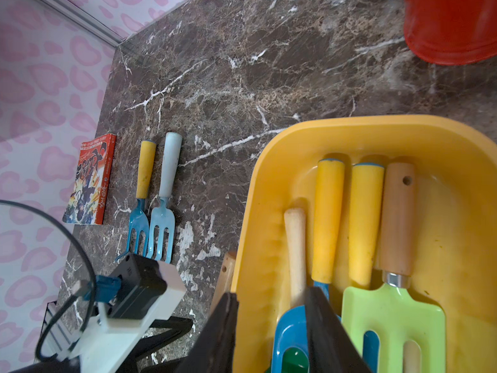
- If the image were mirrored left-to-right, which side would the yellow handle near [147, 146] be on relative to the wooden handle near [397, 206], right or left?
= right
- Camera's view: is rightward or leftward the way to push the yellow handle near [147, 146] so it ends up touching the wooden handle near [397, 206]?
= rightward
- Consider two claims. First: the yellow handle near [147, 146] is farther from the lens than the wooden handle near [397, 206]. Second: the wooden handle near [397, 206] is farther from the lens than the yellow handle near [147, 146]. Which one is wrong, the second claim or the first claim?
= the second claim
